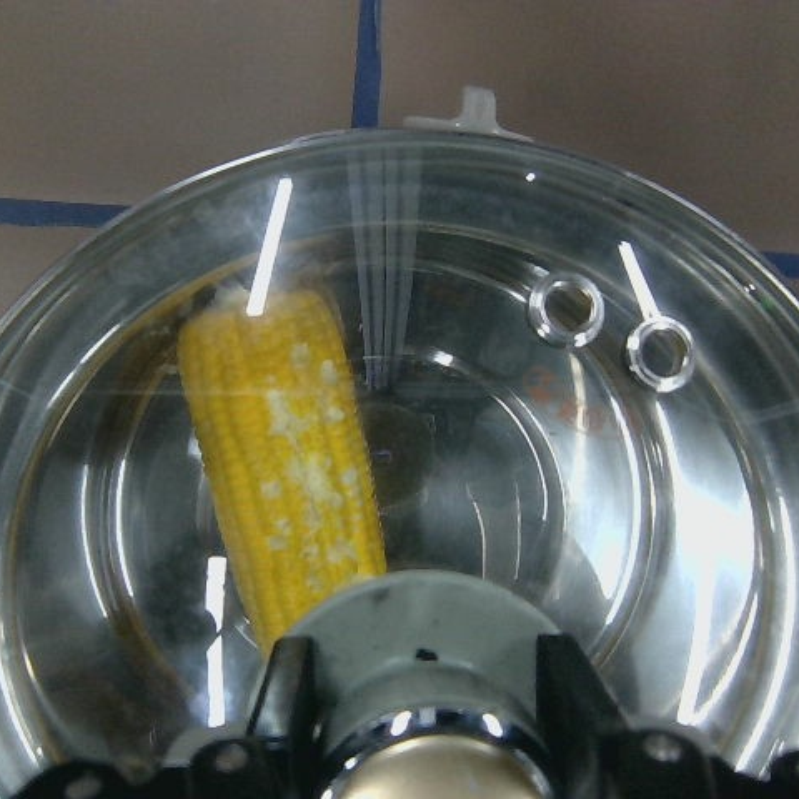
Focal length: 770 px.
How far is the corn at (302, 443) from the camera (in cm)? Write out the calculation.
Physical size ~ 5.0 cm
Endpoints: (203, 469), (361, 429)
Size in the image = sqrt((361 - 203)**2 + (469 - 429)**2) = 163 px
Depth = focal length * physical size / size in the image = 770 * 5.0 / 163 = 23.6 cm
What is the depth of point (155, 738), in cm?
23.9
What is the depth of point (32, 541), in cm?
21.0
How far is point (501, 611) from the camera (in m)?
0.156
